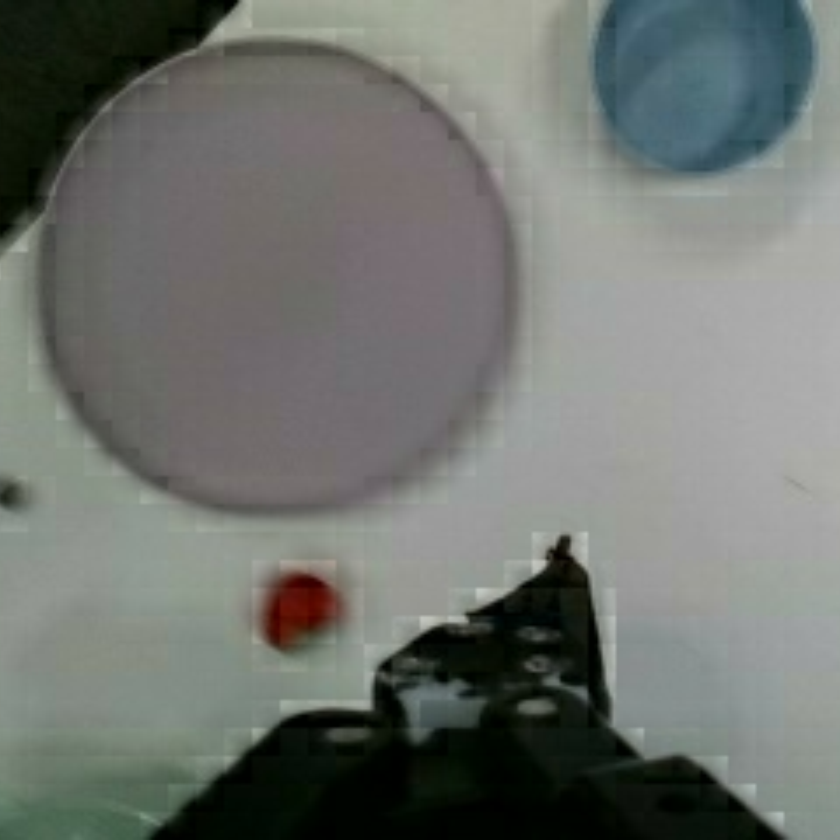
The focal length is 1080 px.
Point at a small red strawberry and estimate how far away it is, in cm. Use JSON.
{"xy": [299, 610], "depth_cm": 53.5}
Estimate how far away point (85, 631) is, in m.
0.534
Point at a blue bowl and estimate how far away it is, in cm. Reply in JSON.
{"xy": [705, 82], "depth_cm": 53.7}
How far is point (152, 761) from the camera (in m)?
0.531
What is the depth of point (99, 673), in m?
0.533
